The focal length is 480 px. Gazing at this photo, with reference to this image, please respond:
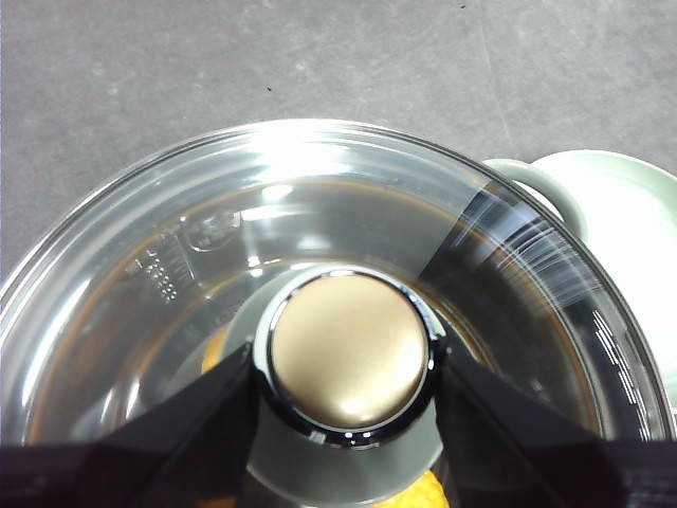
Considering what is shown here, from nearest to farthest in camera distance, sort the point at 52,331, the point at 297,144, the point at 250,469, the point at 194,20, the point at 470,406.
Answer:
the point at 470,406, the point at 250,469, the point at 52,331, the point at 297,144, the point at 194,20

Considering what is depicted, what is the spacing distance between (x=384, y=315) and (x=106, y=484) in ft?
0.218

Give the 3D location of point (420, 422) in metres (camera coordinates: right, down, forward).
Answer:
(0.018, 0.042, 0.120)

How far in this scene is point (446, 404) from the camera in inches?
4.26

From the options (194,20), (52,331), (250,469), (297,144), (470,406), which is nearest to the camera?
(470,406)

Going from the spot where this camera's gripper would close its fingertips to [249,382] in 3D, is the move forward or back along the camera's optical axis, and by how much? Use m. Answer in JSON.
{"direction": "back", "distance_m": 0.024}

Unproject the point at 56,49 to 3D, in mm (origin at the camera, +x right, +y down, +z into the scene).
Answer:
(-244, -173, 405)

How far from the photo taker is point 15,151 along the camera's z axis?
36.0 centimetres

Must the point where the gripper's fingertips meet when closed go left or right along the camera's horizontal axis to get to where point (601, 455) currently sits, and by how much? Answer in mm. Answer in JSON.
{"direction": "right", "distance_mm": 30}

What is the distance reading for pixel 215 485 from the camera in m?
0.092

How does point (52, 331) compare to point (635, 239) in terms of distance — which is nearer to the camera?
point (52, 331)

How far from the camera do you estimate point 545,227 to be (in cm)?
20.6

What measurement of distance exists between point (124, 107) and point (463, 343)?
1.045 feet

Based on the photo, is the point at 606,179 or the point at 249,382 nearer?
the point at 249,382

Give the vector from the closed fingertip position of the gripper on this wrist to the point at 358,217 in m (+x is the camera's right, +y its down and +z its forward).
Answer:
(0.006, -0.045, 0.097)

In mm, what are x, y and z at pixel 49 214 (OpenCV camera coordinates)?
(-207, -28, 336)

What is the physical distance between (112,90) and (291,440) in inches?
14.51

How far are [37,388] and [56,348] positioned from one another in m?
0.015

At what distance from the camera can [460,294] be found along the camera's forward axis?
0.229 metres

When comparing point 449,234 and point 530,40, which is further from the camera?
point 530,40

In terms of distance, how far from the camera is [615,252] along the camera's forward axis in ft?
1.186

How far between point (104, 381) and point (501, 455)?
17.3 centimetres

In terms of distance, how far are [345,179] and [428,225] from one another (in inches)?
1.77

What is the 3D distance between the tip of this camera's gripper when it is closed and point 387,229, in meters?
0.107

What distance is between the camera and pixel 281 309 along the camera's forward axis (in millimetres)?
111

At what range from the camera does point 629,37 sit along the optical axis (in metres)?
0.480

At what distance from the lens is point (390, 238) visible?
0.231 m
